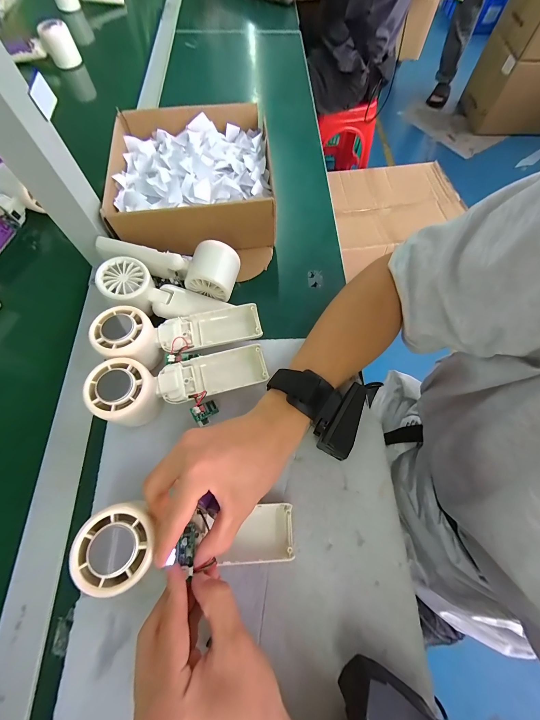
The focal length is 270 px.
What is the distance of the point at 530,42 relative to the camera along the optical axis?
137.7cm

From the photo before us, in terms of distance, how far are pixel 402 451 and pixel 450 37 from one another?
2.486 meters

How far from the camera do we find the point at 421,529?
1.174 feet

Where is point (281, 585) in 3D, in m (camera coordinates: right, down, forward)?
(0.010, 0.192, 0.234)

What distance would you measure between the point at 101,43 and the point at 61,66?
141.5 cm

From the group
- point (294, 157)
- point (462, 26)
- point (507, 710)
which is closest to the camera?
point (294, 157)

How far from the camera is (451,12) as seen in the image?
4.801 ft

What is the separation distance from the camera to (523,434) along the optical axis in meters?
0.200

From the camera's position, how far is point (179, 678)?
0.150 metres

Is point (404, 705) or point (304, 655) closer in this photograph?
point (404, 705)

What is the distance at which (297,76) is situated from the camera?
729 millimetres

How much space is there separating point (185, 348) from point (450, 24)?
2.470 meters

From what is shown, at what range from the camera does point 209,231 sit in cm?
35.0

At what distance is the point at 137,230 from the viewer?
0.327 metres

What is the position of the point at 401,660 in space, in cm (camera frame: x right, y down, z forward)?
(10.3, 23.6, 21.5)

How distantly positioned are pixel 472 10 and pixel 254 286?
2.467m

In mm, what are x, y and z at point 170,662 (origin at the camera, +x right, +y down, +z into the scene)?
(-58, 174, 158)

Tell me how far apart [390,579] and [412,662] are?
5.5cm

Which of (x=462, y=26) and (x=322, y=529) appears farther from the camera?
(x=462, y=26)

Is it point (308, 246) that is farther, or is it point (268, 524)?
point (308, 246)

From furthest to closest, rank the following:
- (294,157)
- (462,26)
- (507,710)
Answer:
(462,26)
(507,710)
(294,157)

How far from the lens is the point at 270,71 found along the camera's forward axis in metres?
0.751

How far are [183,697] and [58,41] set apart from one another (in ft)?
3.289
